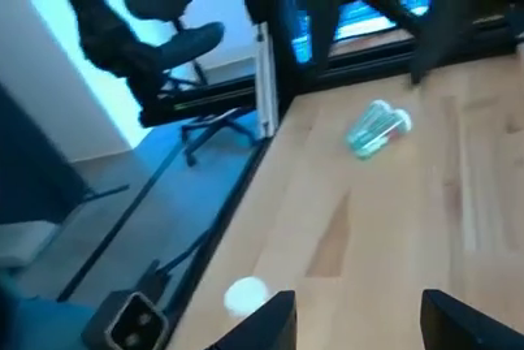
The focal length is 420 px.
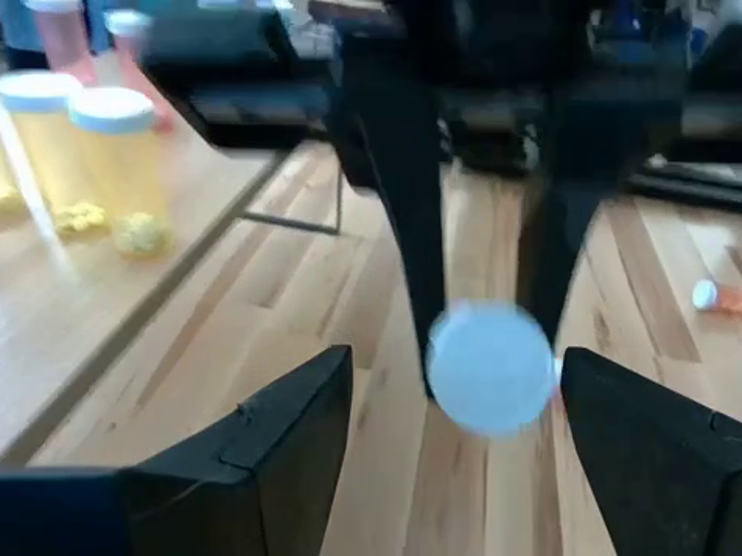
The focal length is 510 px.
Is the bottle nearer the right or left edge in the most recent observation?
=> left
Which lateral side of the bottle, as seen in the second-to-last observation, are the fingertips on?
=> left
